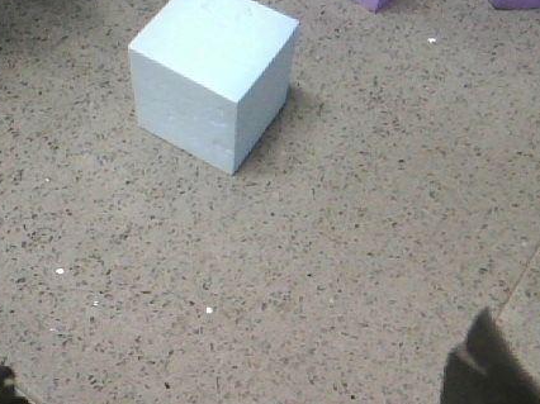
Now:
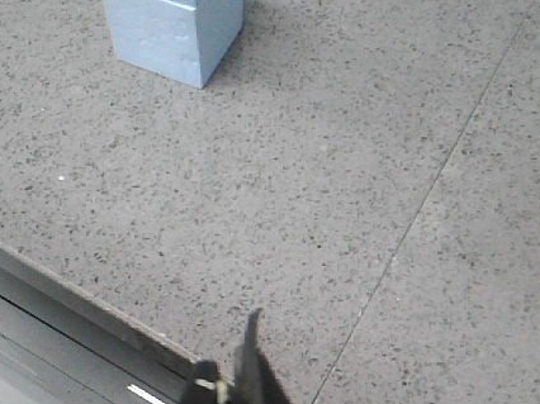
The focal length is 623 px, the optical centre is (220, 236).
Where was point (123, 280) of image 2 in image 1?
out of view
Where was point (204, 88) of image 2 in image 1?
[235, 174]
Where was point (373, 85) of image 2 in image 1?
[428, 194]
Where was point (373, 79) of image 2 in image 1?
[429, 186]
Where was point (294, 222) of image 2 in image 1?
[326, 361]
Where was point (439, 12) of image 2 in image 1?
[510, 109]
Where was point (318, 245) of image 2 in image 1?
[352, 395]
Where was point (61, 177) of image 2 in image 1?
[60, 271]
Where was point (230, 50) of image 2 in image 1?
[268, 129]
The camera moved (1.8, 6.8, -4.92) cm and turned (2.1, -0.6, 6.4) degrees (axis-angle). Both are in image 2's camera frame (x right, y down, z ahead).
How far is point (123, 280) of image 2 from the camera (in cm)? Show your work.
Same point in image 1: out of view, so can't triangulate
Depth by eye ≈ 31.3 cm
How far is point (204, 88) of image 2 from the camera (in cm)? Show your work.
Same point in image 1: (235, 174)
Lens distortion: small
Without the rotation = (235, 174) rotated by (-2.1, 0.6, -6.4) degrees = (236, 195)
Shift in y = 195 - 88 = 107 px
Pixels from centre = 195 - 236 = -41 px
Depth = (focal length * move down - pixels from centre * move ahead) / shift = (623 * 6.8 - (-41) * (-4.92)) / 107 = (4236.4 - 201.72) / 107 = 4034.68 / 107 = 37.7 cm
